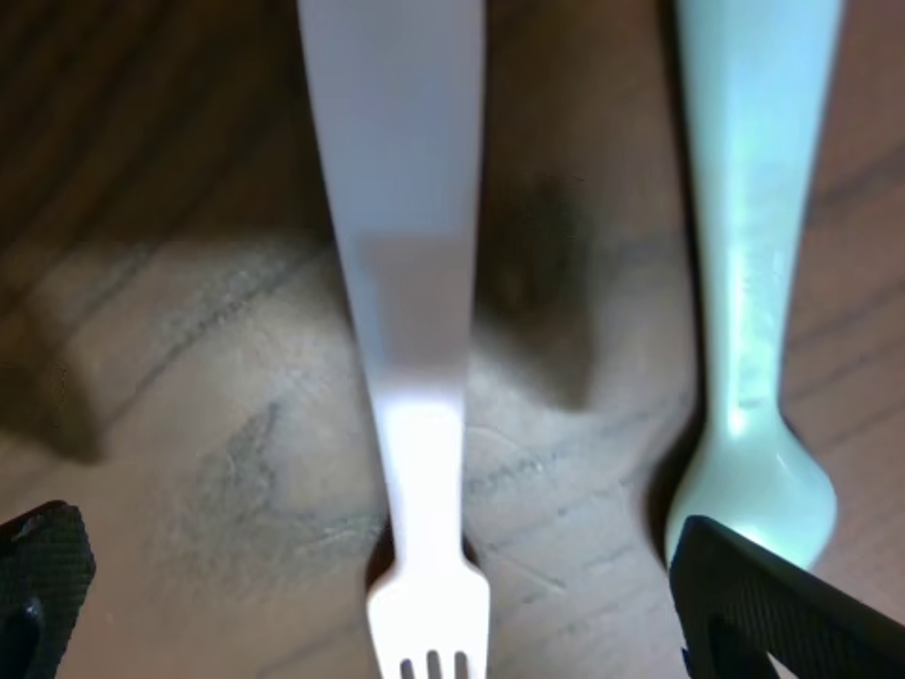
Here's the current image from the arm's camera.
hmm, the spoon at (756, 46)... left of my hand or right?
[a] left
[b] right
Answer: b
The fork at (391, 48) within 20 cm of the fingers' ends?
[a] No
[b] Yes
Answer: b
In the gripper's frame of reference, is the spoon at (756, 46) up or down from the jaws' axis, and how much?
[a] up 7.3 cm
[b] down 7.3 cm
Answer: a
